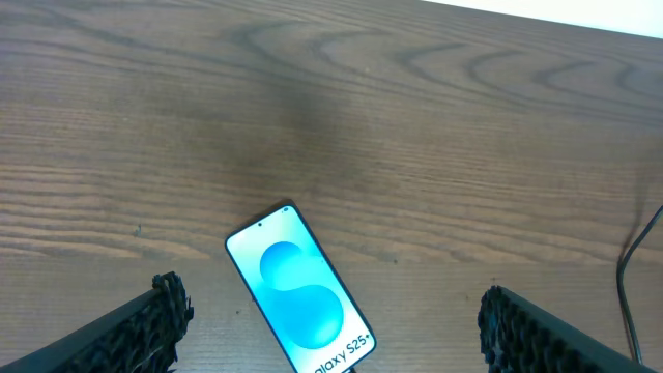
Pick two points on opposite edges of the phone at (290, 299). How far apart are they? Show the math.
True span: about 7.5 cm
Edges: (264, 316), (336, 272)
Span in the image = sqrt((336 - 264)^2 + (316 - 272)^2) = 84 px
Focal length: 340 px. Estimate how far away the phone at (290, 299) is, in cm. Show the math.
Depth = focal length * true span / span in the image = 340 * 7.5 / 84 = 30.4 cm
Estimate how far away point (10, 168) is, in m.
0.306
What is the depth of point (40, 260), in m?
0.287
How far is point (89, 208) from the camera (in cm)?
30.7
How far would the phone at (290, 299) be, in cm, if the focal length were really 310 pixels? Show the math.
Depth = focal length * true span / span in the image = 310 * 7.5 / 84 = 27.7 cm
